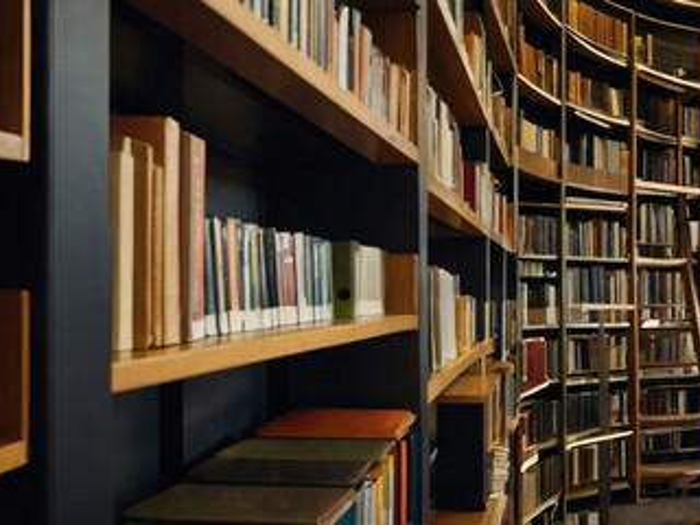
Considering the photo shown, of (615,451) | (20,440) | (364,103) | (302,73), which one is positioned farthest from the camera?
(615,451)

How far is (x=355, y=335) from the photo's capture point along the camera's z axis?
1540 millimetres

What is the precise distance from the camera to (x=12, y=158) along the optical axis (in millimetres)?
743

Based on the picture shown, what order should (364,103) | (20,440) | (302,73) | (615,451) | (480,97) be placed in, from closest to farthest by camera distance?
(20,440)
(302,73)
(364,103)
(480,97)
(615,451)

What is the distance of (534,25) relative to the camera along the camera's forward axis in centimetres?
563

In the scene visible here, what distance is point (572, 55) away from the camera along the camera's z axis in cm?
598

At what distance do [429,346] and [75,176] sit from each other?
1564 mm

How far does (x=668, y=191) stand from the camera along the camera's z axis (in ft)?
17.4

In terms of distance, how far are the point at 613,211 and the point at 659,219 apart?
0.45 meters

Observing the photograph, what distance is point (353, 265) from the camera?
5.62ft

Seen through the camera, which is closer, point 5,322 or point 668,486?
point 5,322

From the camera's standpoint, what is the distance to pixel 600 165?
5.97 metres

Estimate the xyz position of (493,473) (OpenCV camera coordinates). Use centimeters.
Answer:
(51, 76, 358)

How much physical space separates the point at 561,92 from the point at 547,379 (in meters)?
1.56

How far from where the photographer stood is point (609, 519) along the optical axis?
495cm

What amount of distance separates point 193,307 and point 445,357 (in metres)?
1.60

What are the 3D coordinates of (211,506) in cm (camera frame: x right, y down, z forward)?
(-17, 31, 123)

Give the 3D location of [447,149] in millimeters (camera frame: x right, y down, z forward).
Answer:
(257, -300, 2650)

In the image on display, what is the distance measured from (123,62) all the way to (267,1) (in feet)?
0.66

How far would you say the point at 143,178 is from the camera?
3.25 ft

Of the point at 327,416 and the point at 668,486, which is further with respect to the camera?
the point at 668,486

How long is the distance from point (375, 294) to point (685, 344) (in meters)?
4.59

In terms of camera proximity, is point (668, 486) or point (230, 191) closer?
point (230, 191)
